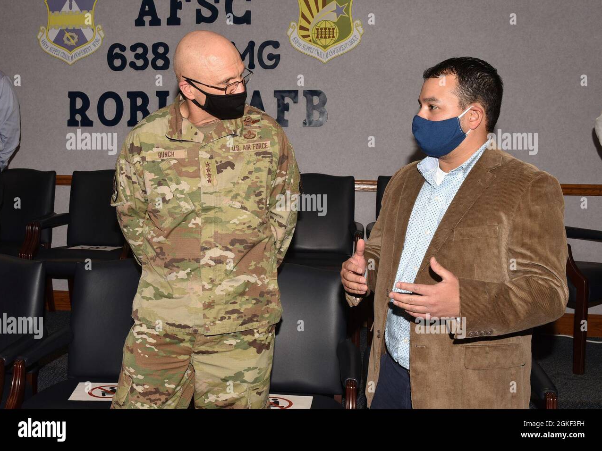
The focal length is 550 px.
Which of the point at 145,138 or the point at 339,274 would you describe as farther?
the point at 339,274

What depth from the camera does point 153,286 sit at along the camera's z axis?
5.75 ft

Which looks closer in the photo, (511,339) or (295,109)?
(511,339)

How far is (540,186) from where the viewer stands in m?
1.29

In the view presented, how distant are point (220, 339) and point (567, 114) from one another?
350 cm

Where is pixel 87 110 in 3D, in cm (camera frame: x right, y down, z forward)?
(-179, -96, 457)

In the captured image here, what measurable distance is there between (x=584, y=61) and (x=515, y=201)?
11.1 ft

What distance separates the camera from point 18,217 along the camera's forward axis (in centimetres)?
431

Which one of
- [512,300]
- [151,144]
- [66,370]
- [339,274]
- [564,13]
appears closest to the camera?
[512,300]

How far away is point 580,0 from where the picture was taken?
404 cm

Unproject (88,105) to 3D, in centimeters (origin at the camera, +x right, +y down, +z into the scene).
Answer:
(-177, -100, 457)

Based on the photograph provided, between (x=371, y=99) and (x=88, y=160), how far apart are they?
243 cm

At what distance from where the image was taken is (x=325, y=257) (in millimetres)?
3771

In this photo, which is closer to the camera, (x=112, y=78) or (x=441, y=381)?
(x=441, y=381)

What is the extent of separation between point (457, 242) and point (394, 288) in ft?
0.81

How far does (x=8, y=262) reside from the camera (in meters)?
2.31

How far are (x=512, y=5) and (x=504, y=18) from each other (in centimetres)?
11

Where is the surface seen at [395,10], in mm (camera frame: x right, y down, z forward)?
(735, -1666, 4234)

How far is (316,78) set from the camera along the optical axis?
171 inches

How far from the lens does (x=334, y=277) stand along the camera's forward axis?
220 cm

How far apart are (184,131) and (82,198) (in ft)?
9.22

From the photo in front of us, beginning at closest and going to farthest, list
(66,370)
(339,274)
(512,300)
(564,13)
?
(512,300) → (339,274) → (66,370) → (564,13)

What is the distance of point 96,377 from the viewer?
2.19 m
